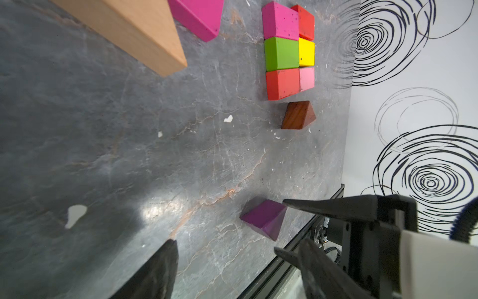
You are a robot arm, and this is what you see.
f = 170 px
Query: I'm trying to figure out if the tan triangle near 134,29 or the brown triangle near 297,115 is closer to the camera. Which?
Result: The nearer one is the tan triangle.
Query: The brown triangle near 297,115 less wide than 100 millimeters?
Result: yes
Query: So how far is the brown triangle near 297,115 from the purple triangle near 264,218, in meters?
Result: approx 0.131 meters
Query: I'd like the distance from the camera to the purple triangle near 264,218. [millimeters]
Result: 179 millimeters, roughly.
